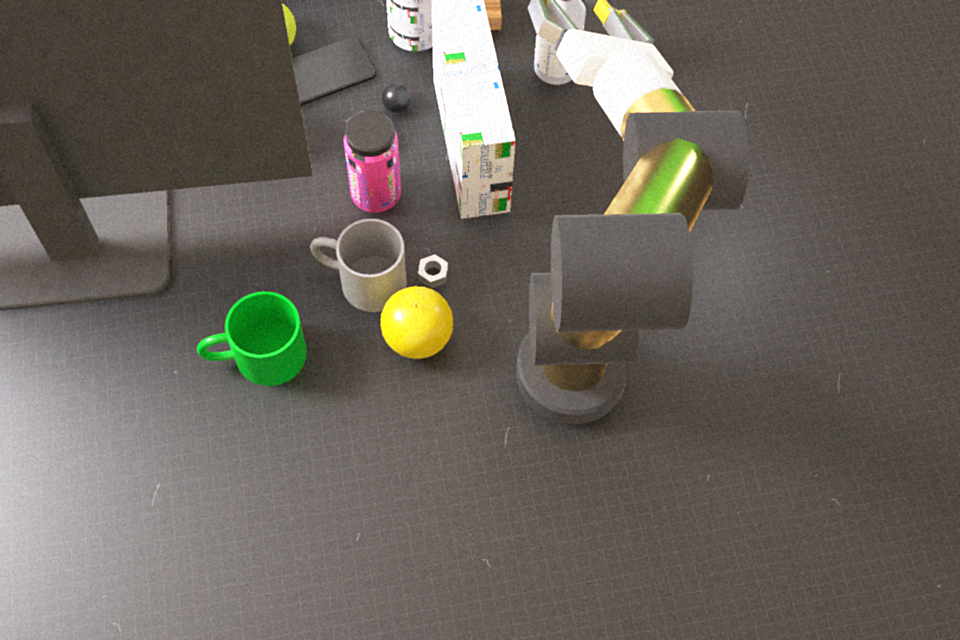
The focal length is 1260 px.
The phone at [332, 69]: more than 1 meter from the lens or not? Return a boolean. true
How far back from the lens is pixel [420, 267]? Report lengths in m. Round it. 1.5
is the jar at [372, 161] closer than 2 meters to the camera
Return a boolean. true
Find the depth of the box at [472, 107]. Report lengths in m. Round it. 1.4
